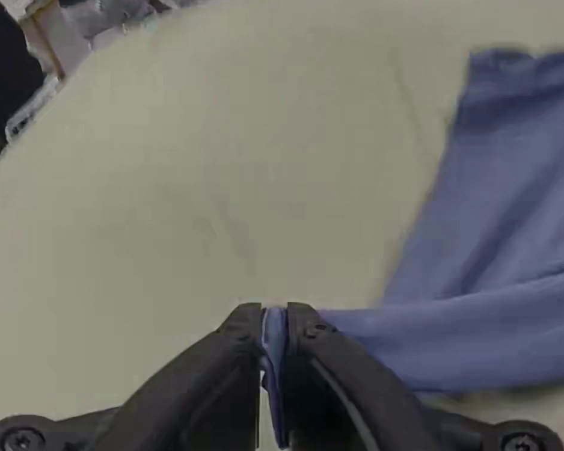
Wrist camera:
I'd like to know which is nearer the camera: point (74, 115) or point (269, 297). Point (269, 297).
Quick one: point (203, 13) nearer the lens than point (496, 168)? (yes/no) No.
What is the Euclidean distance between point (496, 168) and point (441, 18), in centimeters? 29.9 centimetres.
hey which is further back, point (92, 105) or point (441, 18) Point (92, 105).
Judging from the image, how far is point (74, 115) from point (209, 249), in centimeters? 52.3 centimetres.
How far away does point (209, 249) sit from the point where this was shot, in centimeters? 27.6 centimetres.
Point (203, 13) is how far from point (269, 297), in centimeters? 77.9 centimetres.
